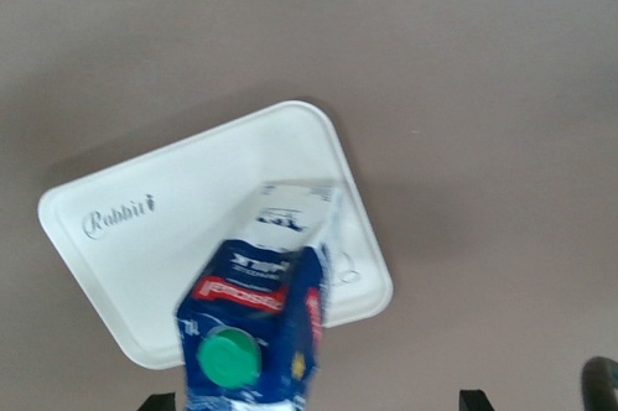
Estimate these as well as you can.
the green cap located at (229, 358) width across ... 31mm
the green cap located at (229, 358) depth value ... 244mm
